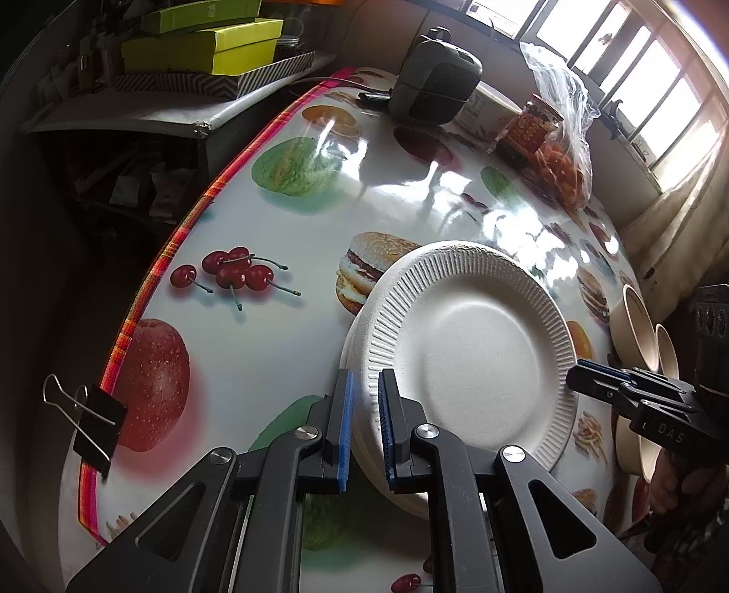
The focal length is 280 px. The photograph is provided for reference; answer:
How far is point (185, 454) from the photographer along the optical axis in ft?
0.37

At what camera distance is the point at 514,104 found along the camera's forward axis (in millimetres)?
355

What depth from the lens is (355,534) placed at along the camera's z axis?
0.12 meters

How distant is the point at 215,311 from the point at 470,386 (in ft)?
0.52

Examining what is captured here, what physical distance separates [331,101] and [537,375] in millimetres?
384

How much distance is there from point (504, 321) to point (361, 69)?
0.56 meters

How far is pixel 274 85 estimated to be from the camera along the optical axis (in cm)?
32.2

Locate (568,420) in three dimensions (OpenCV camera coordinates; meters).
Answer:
(0.143, 0.079, 0.144)

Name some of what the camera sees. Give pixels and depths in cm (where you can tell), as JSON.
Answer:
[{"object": "binder clip", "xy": [91, 419]}, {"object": "dark speaker-like box", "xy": [432, 76], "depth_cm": 24.7}, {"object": "red-labelled jar", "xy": [529, 127], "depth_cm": 31.6}]

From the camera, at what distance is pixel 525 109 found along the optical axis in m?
0.31

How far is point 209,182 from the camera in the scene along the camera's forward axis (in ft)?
1.10

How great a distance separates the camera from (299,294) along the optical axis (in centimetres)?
17.2

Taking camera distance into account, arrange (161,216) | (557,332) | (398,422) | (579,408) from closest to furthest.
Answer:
1. (398,422)
2. (557,332)
3. (579,408)
4. (161,216)

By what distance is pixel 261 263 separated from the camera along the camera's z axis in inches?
6.81

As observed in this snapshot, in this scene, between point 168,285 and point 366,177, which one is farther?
point 366,177

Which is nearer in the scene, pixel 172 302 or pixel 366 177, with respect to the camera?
pixel 172 302

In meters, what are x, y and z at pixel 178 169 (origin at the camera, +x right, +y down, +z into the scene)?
(-0.377, -0.282, 0.434)

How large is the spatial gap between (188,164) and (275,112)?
0.681ft
